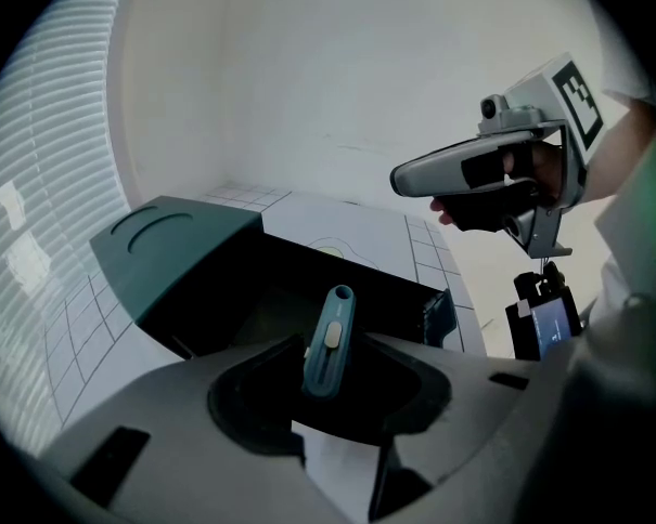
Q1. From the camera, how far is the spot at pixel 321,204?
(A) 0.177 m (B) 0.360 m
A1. (B)

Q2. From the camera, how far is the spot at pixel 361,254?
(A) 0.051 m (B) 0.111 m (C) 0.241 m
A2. (C)

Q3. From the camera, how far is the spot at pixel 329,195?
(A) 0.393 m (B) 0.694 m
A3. (A)

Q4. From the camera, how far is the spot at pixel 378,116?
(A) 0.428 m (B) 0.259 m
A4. (B)

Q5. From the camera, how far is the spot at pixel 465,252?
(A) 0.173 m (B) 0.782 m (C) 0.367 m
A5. (C)

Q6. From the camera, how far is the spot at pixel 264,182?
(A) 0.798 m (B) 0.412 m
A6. (B)

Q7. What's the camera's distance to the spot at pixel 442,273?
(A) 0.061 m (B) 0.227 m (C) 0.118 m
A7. (B)

